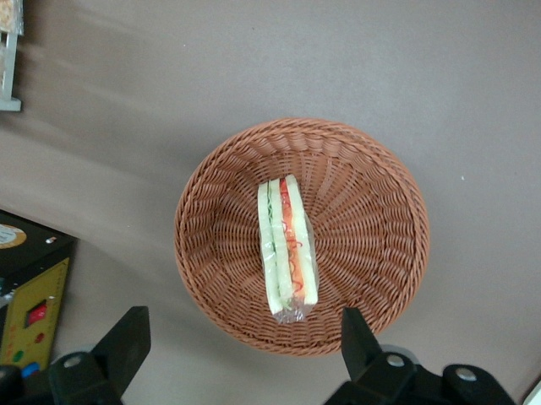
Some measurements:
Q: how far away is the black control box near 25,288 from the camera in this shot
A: 37.6 centimetres
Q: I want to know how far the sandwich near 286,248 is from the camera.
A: 33.6 centimetres
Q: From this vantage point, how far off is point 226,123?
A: 40.0 centimetres
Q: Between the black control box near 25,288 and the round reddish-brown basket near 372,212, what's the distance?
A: 41.8 centimetres
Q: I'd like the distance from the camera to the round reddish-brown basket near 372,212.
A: 40.3 centimetres
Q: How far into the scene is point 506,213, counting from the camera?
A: 40.3 centimetres
